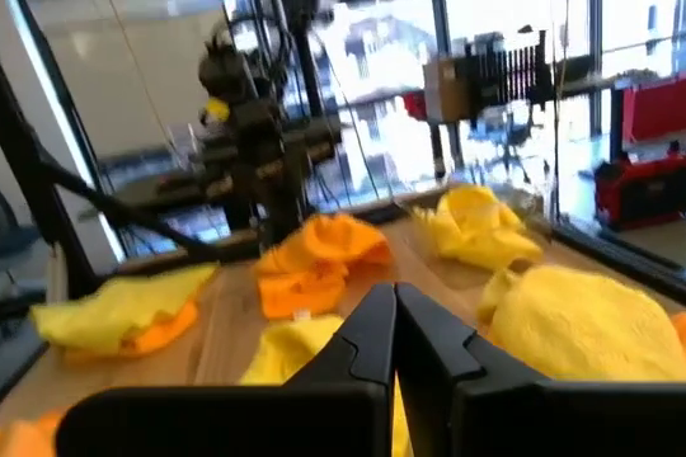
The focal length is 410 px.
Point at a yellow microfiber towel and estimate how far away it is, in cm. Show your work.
Pixel: (473, 226)
Edge pixels: (444, 257), (512, 210)
Size in pixels = √((512 − 444)² + (257 − 210)²) = 83 px
Real size ≈ 11.6 cm
Distance from the camera = focal length × real size ÷ size in pixels = 410 × 11.6 ÷ 83 = 57.3 cm
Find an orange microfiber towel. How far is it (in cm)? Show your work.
Pixel: (304, 268)
Edge pixels: (263, 309), (369, 225)
Size in pixels = √((369 − 263)² + (309 − 225)²) = 135 px
Real size ≈ 18.9 cm
Distance from the camera = focal length × real size ÷ size in pixels = 410 × 18.9 ÷ 135 = 57.4 cm
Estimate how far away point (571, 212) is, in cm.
275.9
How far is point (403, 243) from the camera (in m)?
0.682
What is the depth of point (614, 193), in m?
2.415
